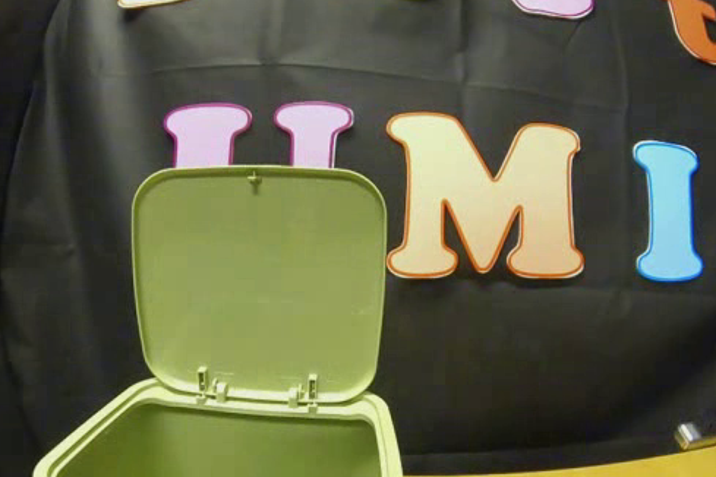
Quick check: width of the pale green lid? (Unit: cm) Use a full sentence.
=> The breadth of the pale green lid is about 18.3 centimeters.
